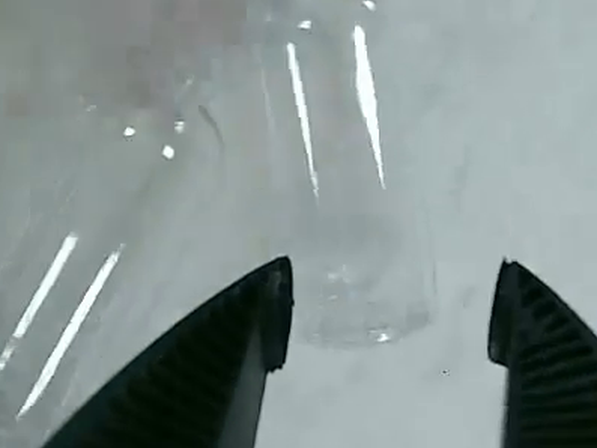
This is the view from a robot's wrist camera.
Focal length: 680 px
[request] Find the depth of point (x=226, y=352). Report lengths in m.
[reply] Roughly 0.110 m
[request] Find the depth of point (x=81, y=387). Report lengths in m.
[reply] Roughly 0.200 m
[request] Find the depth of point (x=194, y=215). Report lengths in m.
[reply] Roughly 0.201 m
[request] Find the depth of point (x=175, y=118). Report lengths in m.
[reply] Roughly 0.198 m
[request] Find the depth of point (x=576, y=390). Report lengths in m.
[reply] Roughly 0.097 m
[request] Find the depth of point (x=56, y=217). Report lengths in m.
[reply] Roughly 0.195 m
